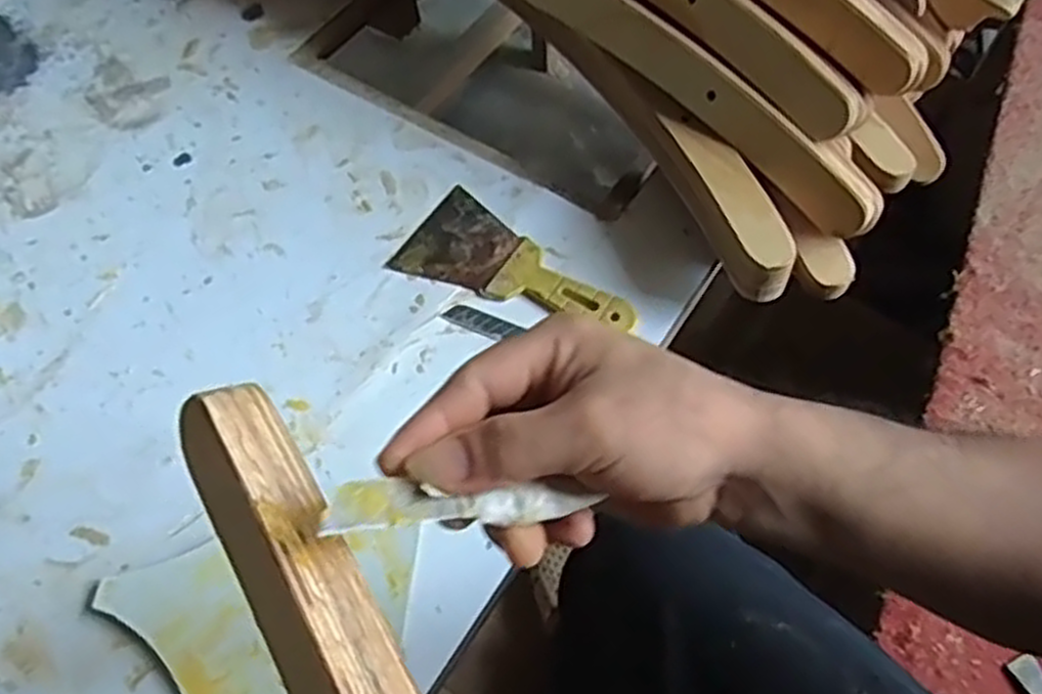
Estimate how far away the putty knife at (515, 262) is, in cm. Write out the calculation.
Opposite edges: (391, 257), (636, 325)
True size across the line of sight ~ 20.5 cm
Size in pixels = sqrt((636 - 391)**2 + (325 - 257)**2) = 254 px
Focal length ~ 820 px
Depth = focal length * true size / size in pixels = 820 * 20.5 / 254 = 66.2 cm
